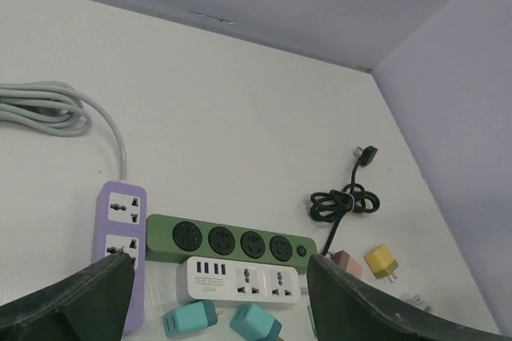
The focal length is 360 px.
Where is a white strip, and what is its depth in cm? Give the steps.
Location: (245, 283)
Opposite edges: (238, 301), (240, 261)
Size in the image = √((240 - 238)² + (301 - 261)²) = 40 px
Physical size ≈ 4.8 cm
Depth = focal length · physical size / size in the image = 360 · 4.8 / 40 = 43.2 cm
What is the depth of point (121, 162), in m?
0.42
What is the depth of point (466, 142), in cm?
77.8
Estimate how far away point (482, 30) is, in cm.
74.4
